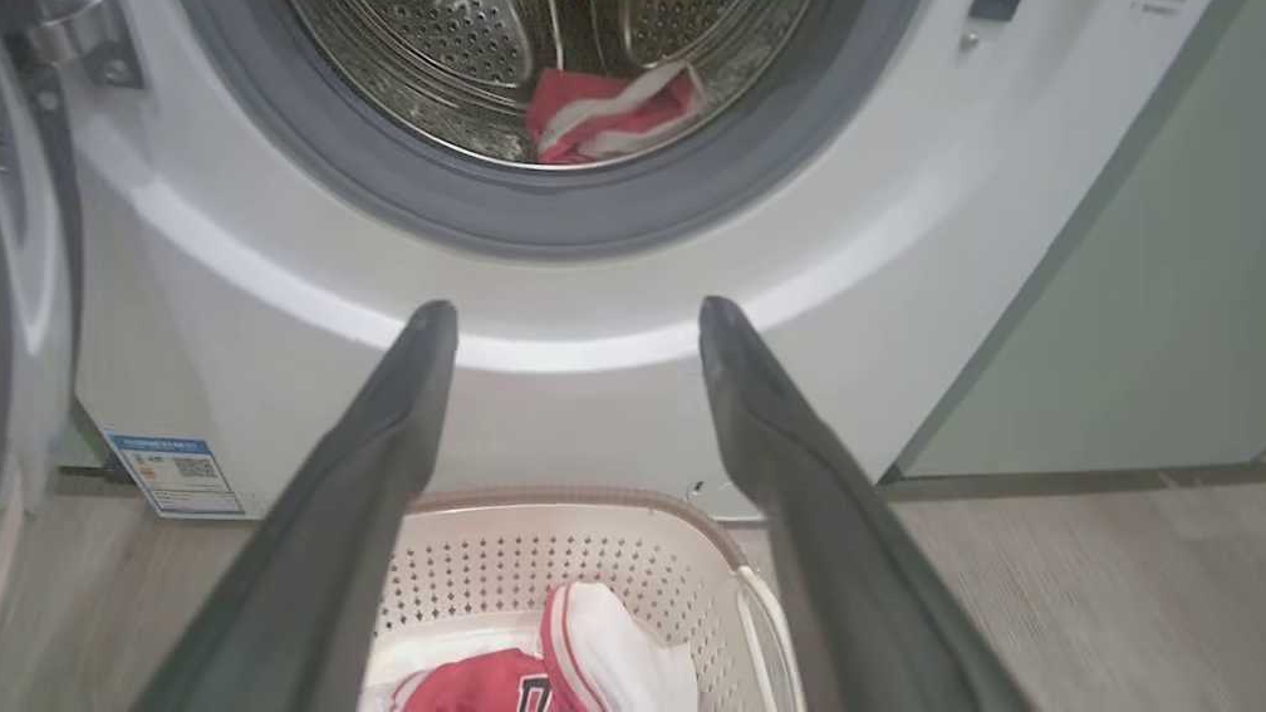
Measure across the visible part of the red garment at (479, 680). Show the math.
Physical size: about 9.6 cm
Edge pixels: (407, 680), (550, 680)
Size in the image = 550 - 407 = 143 px
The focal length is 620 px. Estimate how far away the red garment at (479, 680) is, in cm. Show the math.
Distance from the camera = focal length * physical size / size in the image = 620 * 9.6 / 143 = 41.6 cm
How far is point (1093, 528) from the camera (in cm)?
64.1
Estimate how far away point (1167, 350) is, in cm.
46.8
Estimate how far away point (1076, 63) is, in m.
0.287
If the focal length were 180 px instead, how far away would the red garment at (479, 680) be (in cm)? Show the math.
Distance from the camera = focal length * physical size / size in the image = 180 * 9.6 / 143 = 12.1 cm
